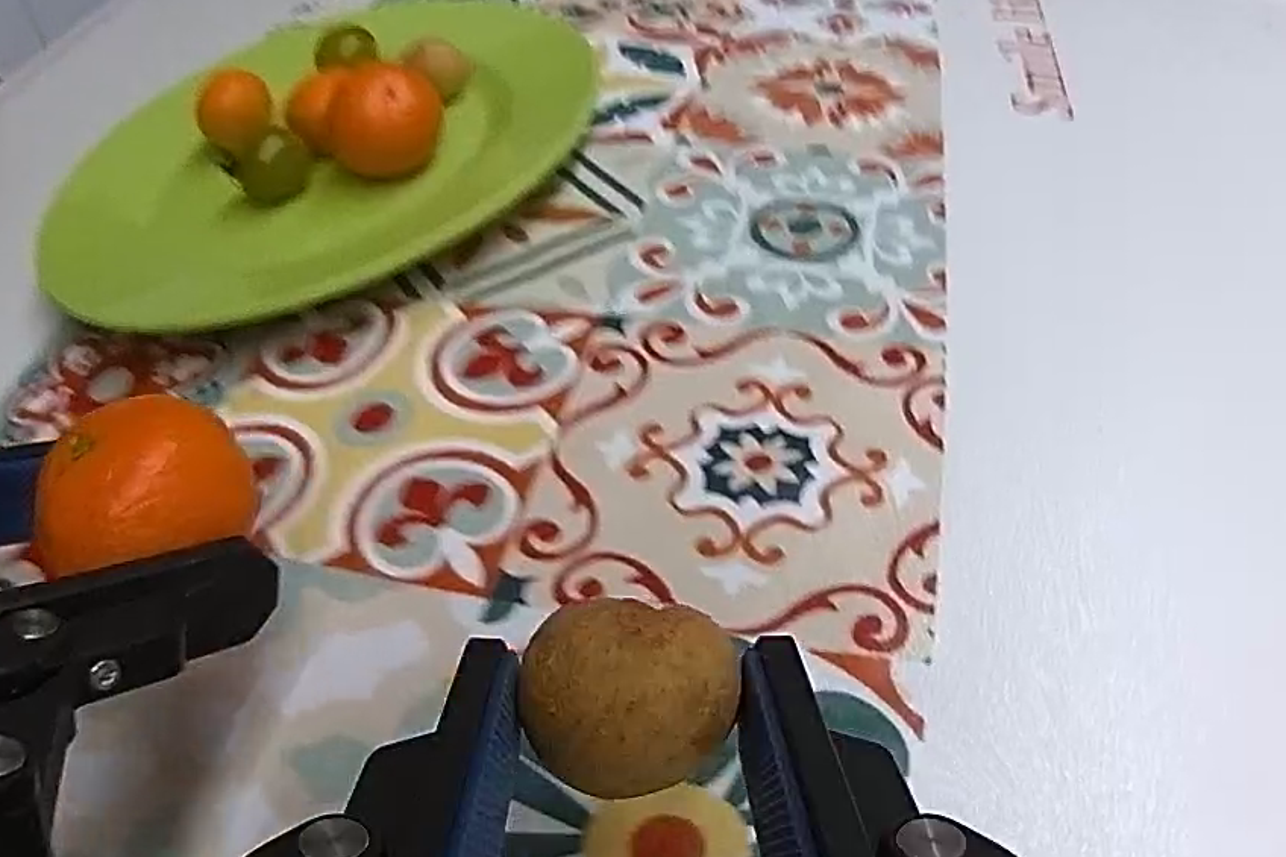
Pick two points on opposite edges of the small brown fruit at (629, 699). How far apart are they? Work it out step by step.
Real span ≈ 2.5 cm
Edges: (629, 599), (629, 795)
Apparent span = 795 - 599 = 196 px
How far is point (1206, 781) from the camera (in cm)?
14.3
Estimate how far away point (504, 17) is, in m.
0.359
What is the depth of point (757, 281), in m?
0.255
